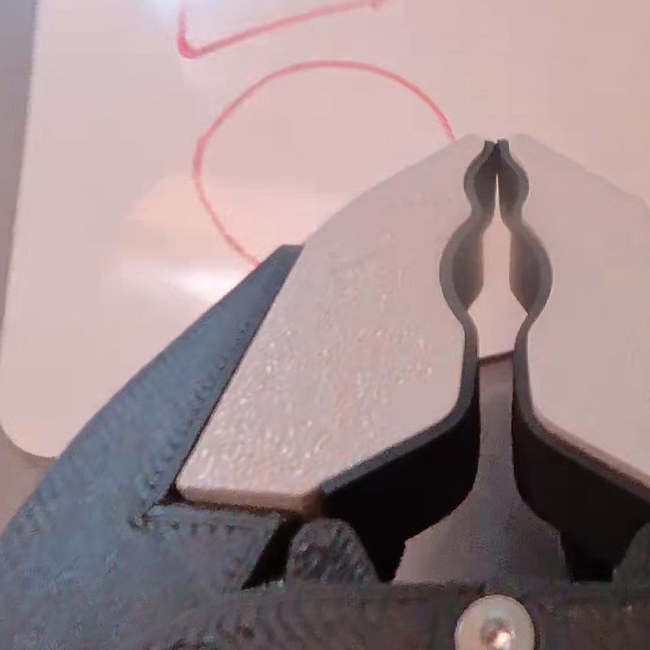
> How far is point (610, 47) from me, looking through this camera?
~16.7 cm
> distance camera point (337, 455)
~7.3 cm
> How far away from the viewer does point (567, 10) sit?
~17.4 cm
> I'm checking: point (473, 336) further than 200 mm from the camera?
No
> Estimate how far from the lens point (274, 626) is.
~5.9 cm
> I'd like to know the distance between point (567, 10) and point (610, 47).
~1.9 cm
